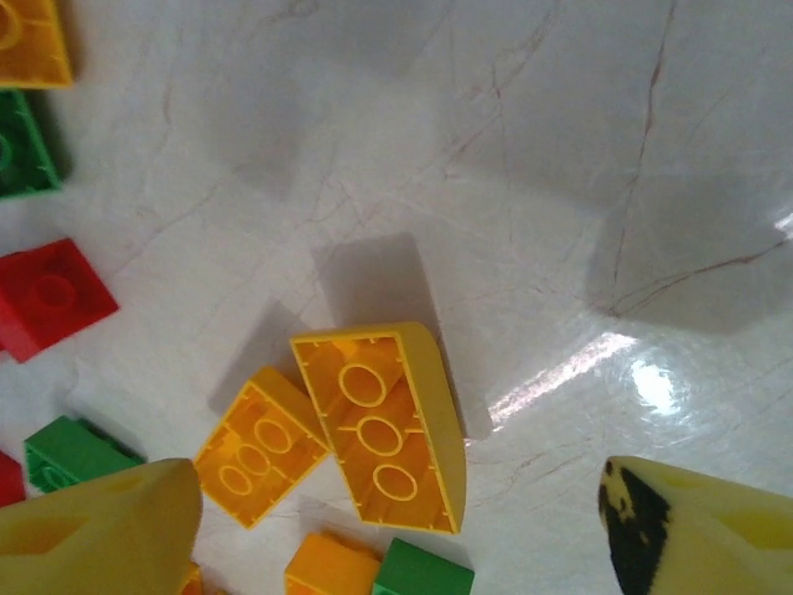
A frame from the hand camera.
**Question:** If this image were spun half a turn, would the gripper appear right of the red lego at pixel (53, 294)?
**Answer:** no

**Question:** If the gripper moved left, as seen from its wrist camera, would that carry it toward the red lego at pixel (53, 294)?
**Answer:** yes

